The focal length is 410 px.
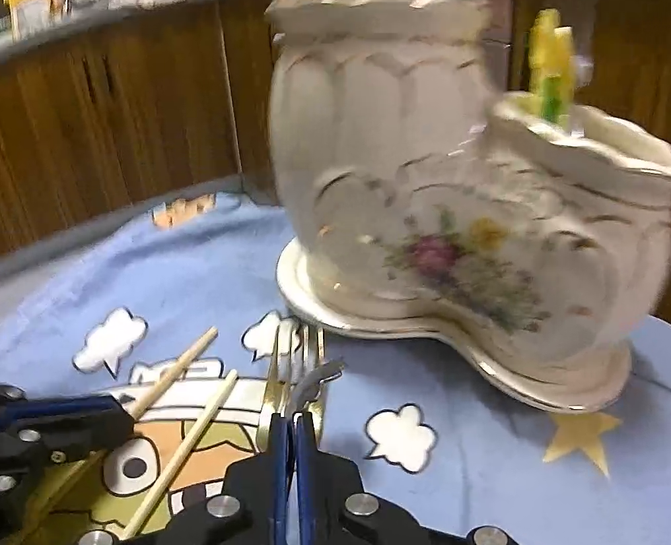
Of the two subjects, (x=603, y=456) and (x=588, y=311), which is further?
(x=603, y=456)

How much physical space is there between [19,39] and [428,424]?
1342 millimetres

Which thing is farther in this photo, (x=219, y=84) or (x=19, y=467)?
(x=219, y=84)

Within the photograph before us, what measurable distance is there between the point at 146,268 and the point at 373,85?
186mm

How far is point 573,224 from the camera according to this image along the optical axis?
0.107 meters

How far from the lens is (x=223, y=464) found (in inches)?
5.58

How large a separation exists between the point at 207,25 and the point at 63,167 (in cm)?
64.5

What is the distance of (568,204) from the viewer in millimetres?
108

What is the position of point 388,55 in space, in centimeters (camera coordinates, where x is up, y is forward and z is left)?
(6.9, 11.4, -1.8)

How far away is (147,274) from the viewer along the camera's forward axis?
232mm

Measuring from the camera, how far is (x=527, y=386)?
144mm

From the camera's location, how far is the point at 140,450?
0.473ft

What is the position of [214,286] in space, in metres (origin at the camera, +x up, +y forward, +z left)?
(-0.007, 0.226, 0.069)

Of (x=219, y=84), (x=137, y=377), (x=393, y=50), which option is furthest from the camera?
(x=219, y=84)

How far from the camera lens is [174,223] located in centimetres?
28.0

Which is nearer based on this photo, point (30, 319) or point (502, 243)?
point (502, 243)

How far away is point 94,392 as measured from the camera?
0.544ft

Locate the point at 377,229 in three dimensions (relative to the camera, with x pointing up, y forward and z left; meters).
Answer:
(0.015, 0.144, -0.015)

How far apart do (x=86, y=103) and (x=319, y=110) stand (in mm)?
1240

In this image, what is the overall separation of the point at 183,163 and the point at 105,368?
1.259 meters

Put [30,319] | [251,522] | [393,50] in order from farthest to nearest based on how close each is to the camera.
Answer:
[30,319] → [393,50] → [251,522]

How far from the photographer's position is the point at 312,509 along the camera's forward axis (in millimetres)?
75

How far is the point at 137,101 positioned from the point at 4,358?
116.6 cm
